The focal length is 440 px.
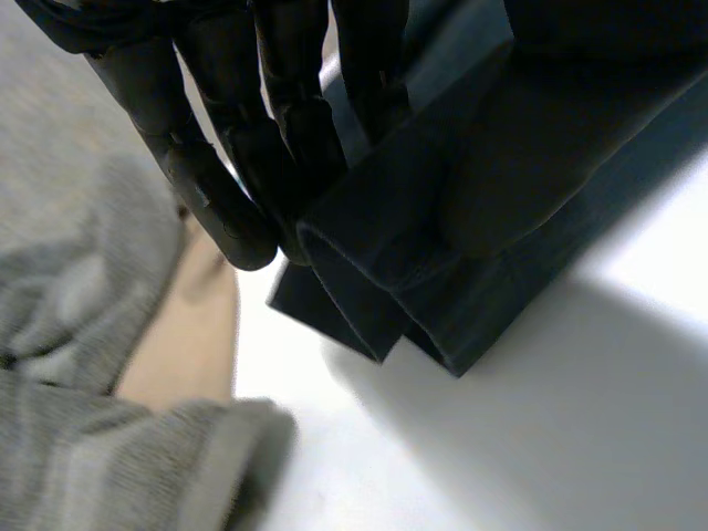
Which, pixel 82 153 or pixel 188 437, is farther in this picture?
pixel 82 153

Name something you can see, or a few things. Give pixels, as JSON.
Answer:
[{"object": "garment", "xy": [467, 312]}]

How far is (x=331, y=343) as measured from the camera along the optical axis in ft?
0.753

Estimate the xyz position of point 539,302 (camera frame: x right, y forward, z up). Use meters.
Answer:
(0.070, 0.164, -0.013)

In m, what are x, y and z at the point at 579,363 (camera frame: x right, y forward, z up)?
(0.075, 0.144, -0.031)

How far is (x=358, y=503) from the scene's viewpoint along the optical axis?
0.162 m

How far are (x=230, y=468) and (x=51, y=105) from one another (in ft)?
1.937

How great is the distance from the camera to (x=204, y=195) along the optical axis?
0.375ft

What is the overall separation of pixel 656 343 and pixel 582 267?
0.127ft

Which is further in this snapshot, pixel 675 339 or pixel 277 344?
pixel 277 344

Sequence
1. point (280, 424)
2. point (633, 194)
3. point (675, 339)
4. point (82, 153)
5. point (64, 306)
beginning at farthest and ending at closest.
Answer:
point (82, 153) > point (64, 306) > point (280, 424) > point (633, 194) > point (675, 339)

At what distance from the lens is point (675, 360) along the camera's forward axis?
0.420ft

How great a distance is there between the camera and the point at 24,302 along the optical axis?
1.074ft

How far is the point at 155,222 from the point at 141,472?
20.9cm

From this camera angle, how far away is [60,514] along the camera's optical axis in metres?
0.201

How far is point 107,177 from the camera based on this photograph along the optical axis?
339mm

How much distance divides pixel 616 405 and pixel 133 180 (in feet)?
1.150

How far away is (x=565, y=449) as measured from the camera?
0.131 m
